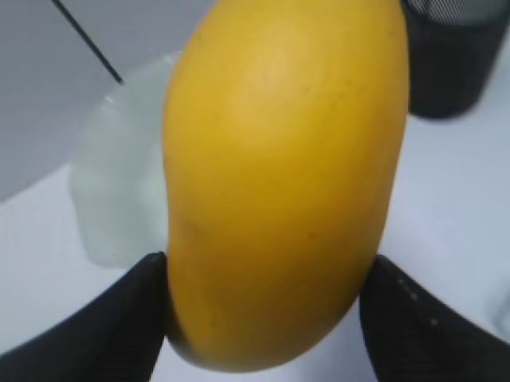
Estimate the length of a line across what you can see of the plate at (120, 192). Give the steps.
Actual size ≈ 16.0 cm
Edges: (114, 268), (127, 76)
Apparent size = √((127 - 114)² + (268 - 76)²) = 192 px
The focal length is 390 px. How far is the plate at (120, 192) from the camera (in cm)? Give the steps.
Distance = focal length × actual size / apparent size = 390 × 16.0 / 192 = 32.5 cm
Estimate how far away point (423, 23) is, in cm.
27.2
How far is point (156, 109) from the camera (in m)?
0.354
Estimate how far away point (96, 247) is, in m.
0.280
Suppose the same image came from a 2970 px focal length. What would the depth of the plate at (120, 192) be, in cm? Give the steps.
Distance = focal length × actual size / apparent size = 2970 × 16.0 / 192 = 247.5 cm
